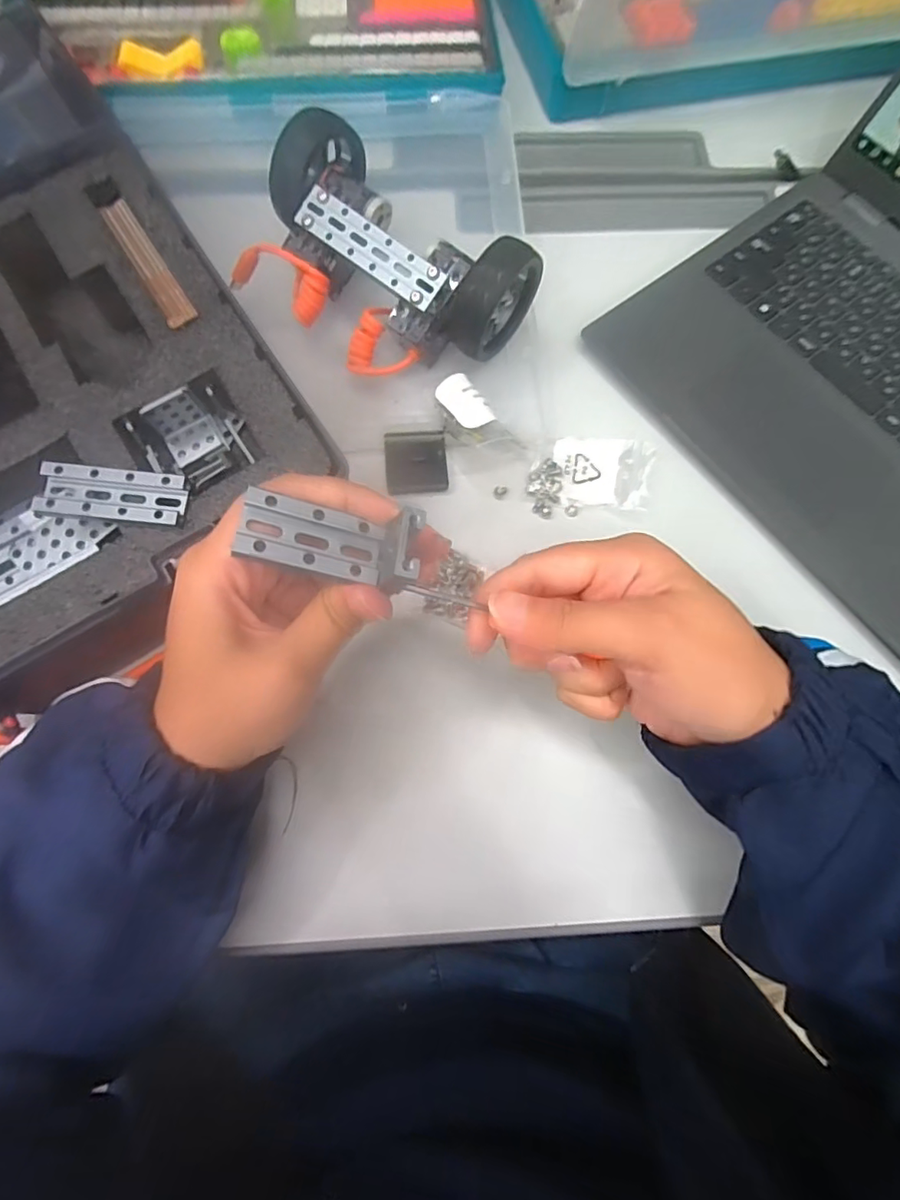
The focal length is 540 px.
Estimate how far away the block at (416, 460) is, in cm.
32.8
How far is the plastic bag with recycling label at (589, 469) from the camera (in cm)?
32.8
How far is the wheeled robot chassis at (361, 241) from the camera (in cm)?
32.6
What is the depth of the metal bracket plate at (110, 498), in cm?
24.1
